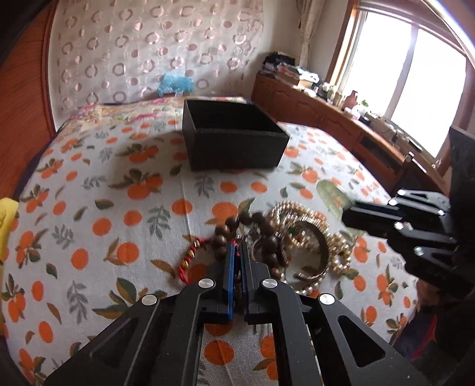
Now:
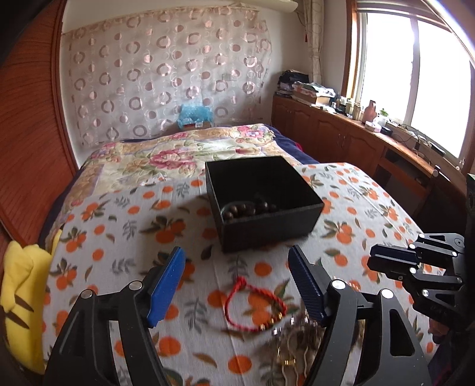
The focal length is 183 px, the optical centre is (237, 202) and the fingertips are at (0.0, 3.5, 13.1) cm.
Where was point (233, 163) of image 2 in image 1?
[210, 103]
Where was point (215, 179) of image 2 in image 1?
[192, 110]
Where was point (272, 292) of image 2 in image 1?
[236, 206]
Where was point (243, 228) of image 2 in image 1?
[213, 144]
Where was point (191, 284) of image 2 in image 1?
[157, 194]
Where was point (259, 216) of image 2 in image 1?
[229, 131]
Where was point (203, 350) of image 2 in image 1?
[162, 257]
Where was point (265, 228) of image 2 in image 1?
[233, 146]
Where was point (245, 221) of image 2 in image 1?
[215, 133]
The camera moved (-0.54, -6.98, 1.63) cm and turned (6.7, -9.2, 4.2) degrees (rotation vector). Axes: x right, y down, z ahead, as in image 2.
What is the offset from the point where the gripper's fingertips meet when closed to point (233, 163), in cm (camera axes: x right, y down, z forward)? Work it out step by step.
In image 1: (210, 103)
Lens distortion: too large to triangulate
Depth by eye ≈ 27.4 cm
Right of the camera = (x - centre x) · depth / focal length = (233 - 237) · 27.4 / 183 = -0.6 cm
Down from the camera = (y - centre y) · depth / focal length = (163 - 202) · 27.4 / 183 = -5.8 cm
Offset = (right, down, depth) - fingertips = (-0.6, -5.8, 27.4) - (0.0, 3.5, 13.1) = (-0.6, -9.3, 14.3) cm
If I closed now, would that point be between the fingertips? no
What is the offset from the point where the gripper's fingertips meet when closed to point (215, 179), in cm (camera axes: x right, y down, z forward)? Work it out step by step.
In image 1: (192, 110)
Lens distortion: too large to triangulate
Depth by eye ≈ 27.5 cm
Right of the camera = (x - centre x) · depth / focal length = (215 - 237) · 27.5 / 183 = -3.3 cm
Down from the camera = (y - centre y) · depth / focal length = (179 - 202) · 27.5 / 183 = -3.5 cm
Offset = (right, down, depth) - fingertips = (-3.3, -3.5, 27.5) - (0.0, 3.5, 13.1) = (-3.3, -7.0, 14.4) cm
If I closed now, would that point be between the fingertips? no
